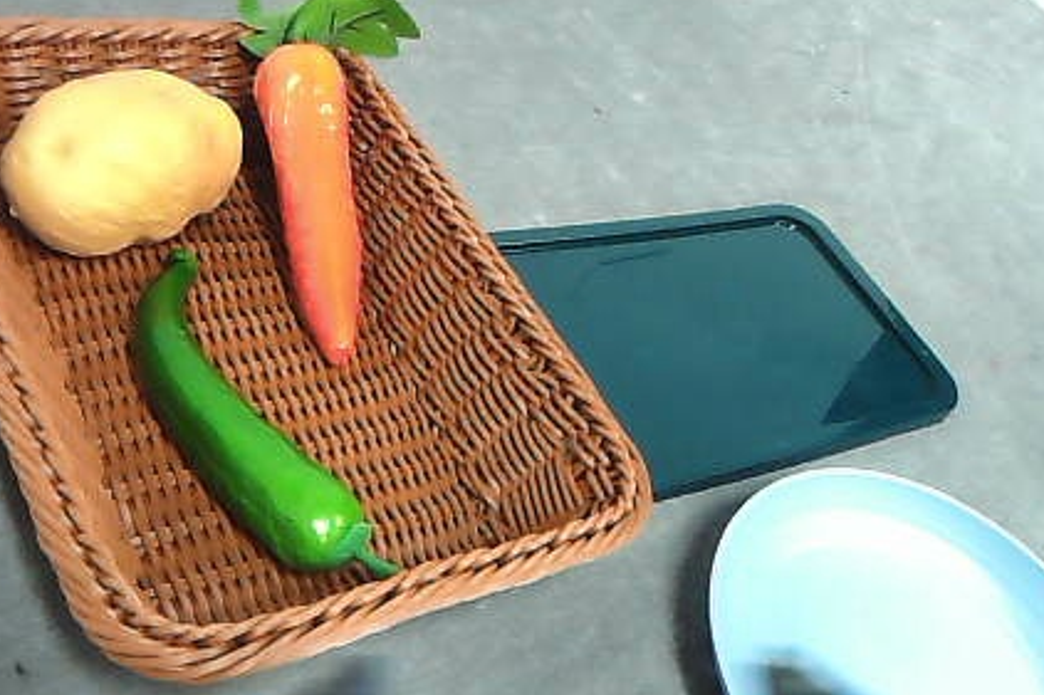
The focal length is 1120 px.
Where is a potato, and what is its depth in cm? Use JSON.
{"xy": [122, 162], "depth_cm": 41.8}
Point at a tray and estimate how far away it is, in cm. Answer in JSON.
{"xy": [716, 340], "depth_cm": 56.6}
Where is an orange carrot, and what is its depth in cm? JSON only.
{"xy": [312, 164], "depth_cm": 46.6}
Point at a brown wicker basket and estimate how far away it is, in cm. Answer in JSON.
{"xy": [560, 396], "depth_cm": 42.0}
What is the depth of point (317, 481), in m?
0.37
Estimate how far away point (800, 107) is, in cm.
76.4
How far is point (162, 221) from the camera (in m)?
0.44
